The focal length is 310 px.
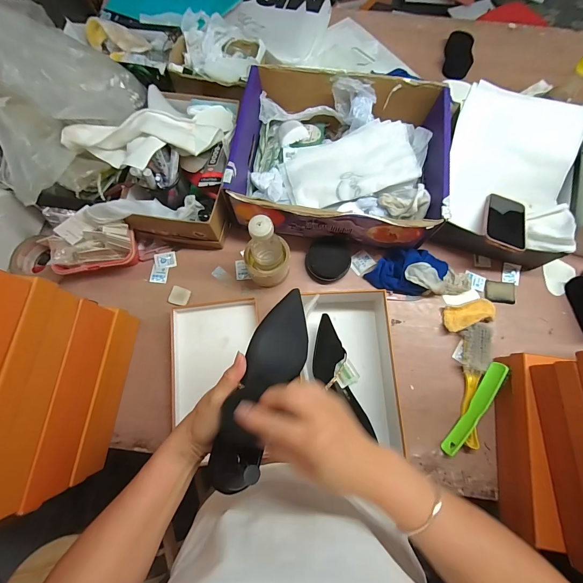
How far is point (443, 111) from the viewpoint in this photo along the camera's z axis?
588 millimetres

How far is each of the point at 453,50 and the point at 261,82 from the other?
0.539m

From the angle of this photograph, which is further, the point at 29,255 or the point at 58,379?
the point at 29,255

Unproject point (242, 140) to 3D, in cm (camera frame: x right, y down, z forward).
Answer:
(-9.6, -29.9, 60.4)

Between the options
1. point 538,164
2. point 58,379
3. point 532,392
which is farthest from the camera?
point 538,164

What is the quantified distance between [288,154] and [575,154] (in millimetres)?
580

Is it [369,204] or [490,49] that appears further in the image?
[490,49]

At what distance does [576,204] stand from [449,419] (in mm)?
482

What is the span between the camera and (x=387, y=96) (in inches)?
25.36

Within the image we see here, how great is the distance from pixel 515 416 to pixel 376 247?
397 mm

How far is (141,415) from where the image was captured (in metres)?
0.597

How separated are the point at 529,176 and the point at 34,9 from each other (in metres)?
0.999

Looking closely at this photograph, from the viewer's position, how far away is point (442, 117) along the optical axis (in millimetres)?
586

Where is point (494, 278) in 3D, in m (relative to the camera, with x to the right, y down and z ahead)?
(0.434, -0.028, 0.653)

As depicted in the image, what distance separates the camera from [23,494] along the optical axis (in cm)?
39.1

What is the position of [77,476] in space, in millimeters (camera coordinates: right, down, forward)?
(-344, 298, 490)

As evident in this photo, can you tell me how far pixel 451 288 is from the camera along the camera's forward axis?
63.0cm

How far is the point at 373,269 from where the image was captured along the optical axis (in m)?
0.655

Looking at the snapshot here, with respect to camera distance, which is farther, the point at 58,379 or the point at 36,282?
the point at 58,379

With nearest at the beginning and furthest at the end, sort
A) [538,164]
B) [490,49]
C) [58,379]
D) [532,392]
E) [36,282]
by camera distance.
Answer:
[36,282] → [58,379] → [532,392] → [538,164] → [490,49]

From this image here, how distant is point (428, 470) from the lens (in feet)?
1.808

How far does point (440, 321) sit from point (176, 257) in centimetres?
58.0

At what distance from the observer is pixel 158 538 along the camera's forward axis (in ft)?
1.047
